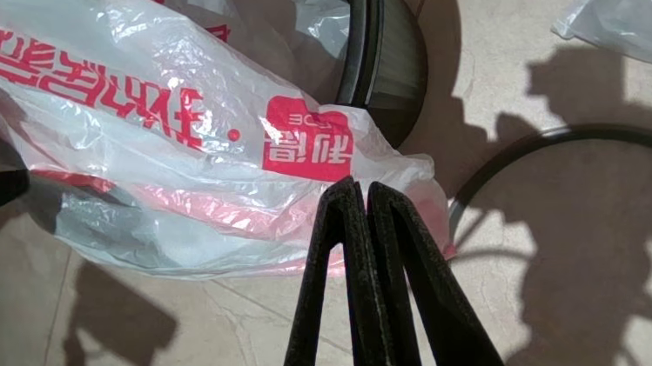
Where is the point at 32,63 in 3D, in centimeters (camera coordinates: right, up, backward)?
(-12.2, 5.0, -23.7)

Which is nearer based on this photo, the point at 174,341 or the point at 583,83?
the point at 583,83

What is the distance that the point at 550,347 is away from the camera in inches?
19.25

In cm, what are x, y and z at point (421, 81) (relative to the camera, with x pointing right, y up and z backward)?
(8.2, 8.7, -49.2)

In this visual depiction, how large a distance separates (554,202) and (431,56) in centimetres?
16.6

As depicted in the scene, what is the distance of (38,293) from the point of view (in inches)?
27.84

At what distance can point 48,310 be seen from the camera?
705mm

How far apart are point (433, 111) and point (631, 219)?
0.187 metres

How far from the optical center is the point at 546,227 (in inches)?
19.00

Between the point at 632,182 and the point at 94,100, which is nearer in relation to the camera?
the point at 94,100

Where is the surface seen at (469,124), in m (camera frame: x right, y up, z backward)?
(0.125, 0.050, -0.499)

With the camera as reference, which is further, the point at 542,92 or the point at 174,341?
the point at 174,341

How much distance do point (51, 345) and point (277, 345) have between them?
1.058 ft

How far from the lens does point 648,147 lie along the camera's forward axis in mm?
449

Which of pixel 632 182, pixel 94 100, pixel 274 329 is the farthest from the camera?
pixel 274 329

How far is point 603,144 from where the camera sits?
18.17 inches

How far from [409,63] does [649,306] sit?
28.1cm

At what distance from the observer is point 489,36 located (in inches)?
19.20

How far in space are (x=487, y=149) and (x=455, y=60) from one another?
0.083 m

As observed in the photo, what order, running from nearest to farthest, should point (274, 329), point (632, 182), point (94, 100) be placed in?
point (94, 100)
point (632, 182)
point (274, 329)

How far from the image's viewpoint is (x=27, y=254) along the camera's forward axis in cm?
70.9

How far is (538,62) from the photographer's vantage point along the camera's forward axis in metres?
0.475

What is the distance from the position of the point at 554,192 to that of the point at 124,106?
37.1 centimetres
